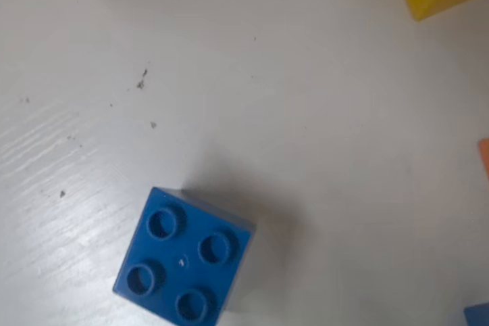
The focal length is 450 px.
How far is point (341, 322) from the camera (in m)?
0.157
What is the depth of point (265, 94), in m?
0.166
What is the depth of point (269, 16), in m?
0.168
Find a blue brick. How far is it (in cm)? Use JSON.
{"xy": [184, 262], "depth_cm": 12.6}
